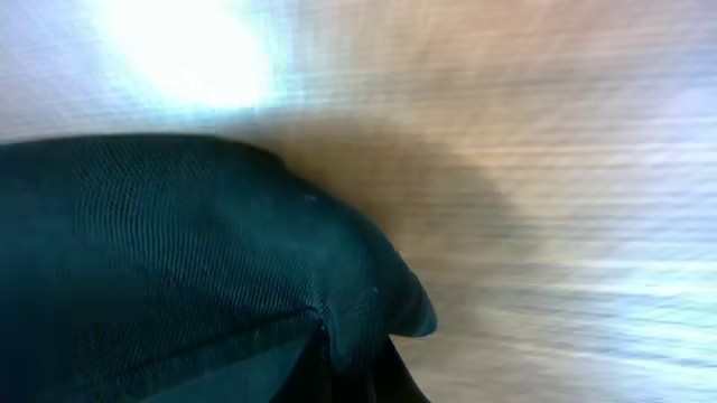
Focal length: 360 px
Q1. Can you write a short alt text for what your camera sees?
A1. Close-up of dark teal ribbed fabric over a blurry, shiny brown surface.

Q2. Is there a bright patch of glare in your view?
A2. Yes, there is a bright patch of glare near the top left.

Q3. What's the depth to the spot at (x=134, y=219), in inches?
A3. about 4.6 in

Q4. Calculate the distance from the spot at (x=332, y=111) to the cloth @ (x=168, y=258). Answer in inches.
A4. about 2.8 in

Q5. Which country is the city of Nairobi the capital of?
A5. Kenya

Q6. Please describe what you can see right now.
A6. I see dark teal, finely ribbed fabric on the left, with dark tips at the bottom edge that look like my gripper, above a blurred brownish surface with light reflecting off it.

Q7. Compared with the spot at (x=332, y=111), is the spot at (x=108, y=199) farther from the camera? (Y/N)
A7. Y

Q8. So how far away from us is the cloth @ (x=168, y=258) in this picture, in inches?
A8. about 4.6 in

